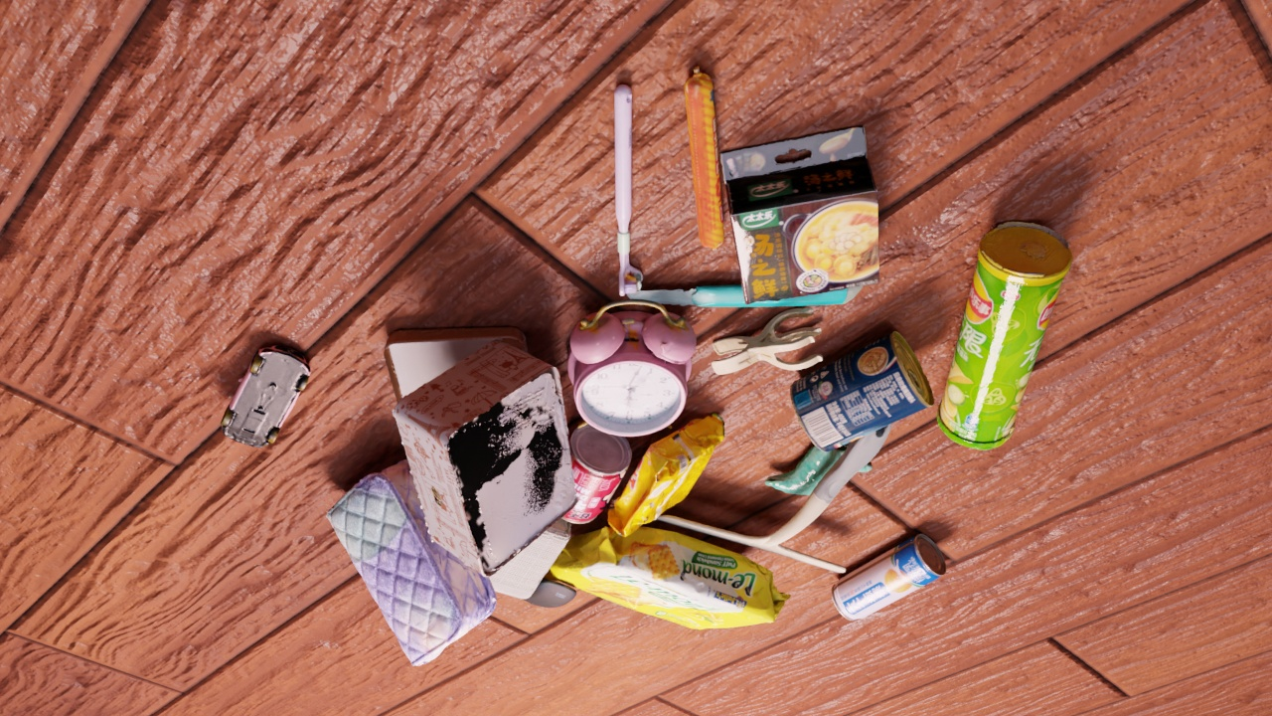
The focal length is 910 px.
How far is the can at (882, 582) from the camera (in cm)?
108.6
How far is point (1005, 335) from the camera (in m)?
0.77
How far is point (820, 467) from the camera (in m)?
0.95
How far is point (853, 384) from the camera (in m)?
0.81
